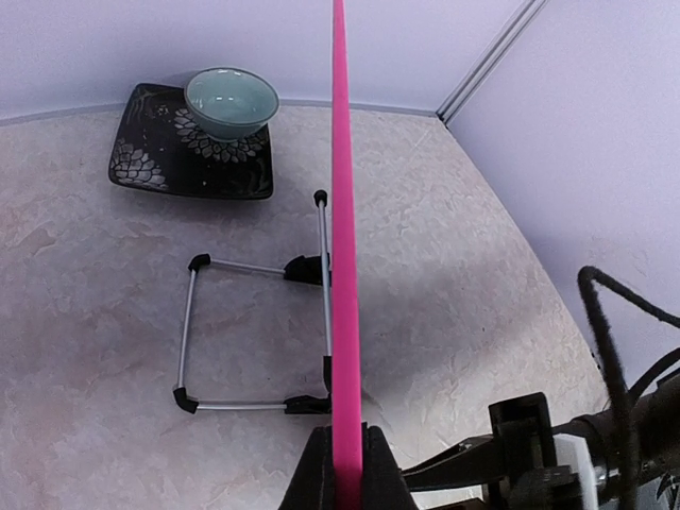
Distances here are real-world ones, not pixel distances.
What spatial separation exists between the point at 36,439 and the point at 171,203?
0.28 metres

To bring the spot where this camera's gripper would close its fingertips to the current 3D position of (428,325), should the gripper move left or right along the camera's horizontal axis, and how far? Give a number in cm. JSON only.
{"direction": "right", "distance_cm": 10.9}

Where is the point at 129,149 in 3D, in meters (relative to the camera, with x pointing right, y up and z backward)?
(-0.246, 0.124, -0.377)

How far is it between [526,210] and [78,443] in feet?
2.79

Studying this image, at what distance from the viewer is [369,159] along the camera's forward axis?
1.936ft

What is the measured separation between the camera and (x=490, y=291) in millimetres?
549

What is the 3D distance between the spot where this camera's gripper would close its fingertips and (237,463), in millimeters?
242

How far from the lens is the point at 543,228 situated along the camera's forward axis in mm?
726

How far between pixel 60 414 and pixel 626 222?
2.868ft

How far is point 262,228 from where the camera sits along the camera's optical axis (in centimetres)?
42.6

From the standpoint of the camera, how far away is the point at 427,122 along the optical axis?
2.497 feet

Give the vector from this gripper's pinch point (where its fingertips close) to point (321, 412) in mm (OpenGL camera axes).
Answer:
(-20, -98, -242)

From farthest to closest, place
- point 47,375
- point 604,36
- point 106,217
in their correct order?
point 604,36 > point 106,217 > point 47,375

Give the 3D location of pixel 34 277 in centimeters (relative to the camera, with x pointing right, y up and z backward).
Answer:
(-29.1, -2.1, -27.3)

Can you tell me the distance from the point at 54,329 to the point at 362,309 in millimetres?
324

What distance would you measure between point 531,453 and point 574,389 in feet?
1.66

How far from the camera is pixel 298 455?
307 mm

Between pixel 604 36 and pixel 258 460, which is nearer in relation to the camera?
pixel 258 460

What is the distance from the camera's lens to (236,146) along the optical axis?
0.46 meters

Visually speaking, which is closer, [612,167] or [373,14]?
[373,14]

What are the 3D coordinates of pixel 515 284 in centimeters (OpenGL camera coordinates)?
(29.8, -4.8, -59.3)

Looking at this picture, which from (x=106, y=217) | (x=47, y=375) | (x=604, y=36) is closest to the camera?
(x=47, y=375)

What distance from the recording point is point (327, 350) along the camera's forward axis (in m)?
0.38

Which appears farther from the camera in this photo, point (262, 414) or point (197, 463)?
point (262, 414)

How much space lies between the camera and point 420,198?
1.945ft

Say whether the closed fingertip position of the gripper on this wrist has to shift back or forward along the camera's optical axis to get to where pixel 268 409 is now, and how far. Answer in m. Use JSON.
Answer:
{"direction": "forward", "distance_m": 0.225}

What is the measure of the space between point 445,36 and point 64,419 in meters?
0.81
